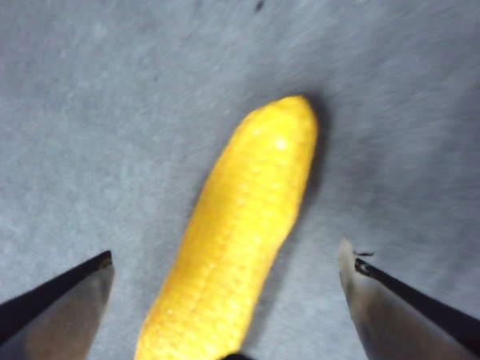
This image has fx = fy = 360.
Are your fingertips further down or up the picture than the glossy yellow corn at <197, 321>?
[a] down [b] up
b
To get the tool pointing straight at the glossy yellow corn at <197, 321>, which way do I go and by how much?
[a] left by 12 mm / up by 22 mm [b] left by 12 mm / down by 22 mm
b
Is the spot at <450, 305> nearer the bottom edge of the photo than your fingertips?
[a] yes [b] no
a
